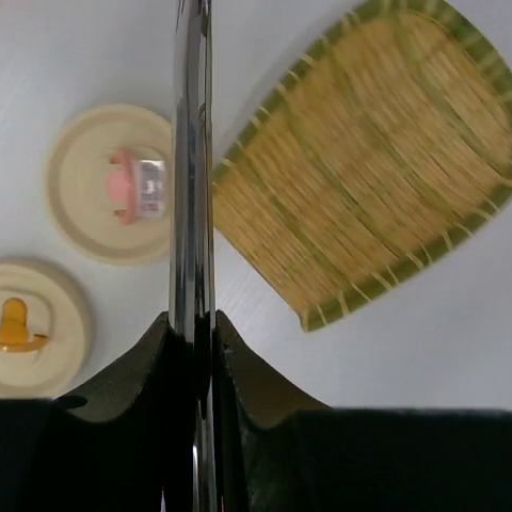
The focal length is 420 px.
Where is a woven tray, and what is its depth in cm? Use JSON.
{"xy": [373, 160], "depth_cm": 30.1}
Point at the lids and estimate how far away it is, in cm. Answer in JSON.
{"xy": [85, 203], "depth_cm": 30.6}
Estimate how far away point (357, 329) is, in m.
0.334
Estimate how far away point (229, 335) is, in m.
0.115
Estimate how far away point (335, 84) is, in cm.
28.0
